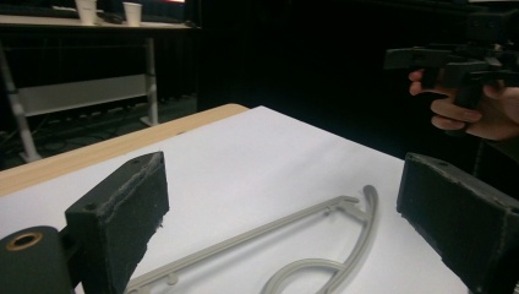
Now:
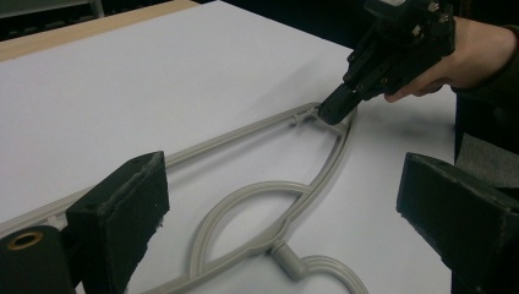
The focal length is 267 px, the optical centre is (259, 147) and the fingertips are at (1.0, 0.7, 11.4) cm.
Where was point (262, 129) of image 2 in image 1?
[302, 217]
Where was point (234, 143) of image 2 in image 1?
[280, 228]
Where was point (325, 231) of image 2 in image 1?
out of view
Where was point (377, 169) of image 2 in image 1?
[401, 251]
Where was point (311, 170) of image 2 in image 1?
[344, 251]
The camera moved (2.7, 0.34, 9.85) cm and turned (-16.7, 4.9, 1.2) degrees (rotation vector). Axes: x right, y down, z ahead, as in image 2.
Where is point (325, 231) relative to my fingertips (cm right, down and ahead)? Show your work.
In image 1: out of view, so can't triangulate
Estimated depth ≈ 22.3 cm
Right of the camera = (x - centre x) · depth / focal length = (325 - 259) · 22.3 / 267 = 5.5 cm
Down from the camera = (y - centre y) · depth / focal length = (231 - 147) · 22.3 / 267 = 7.0 cm
Offset = (right, down, depth) - fingertips = (5.5, 7.0, 22.3) - (1.0, 0.7, 11.4) = (4.5, 6.3, 10.9) cm
Would the fingertips close on that exact spot? no
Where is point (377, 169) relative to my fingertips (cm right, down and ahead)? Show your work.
In image 1: (401, 251)
Lens distortion: small, but the point shifts too little to triangulate reliably
Estimated depth ≈ 28.3 cm
Right of the camera = (x - centre x) · depth / focal length = (377 - 259) · 28.3 / 267 = 12.5 cm
Down from the camera = (y - centre y) · depth / focal length = (169 - 147) · 28.3 / 267 = 2.3 cm
Offset = (right, down, depth) - fingertips = (12.5, 2.3, 28.3) - (1.0, 0.7, 11.4) = (11.5, 1.6, 16.9) cm
Would the fingertips close on that exact spot? no
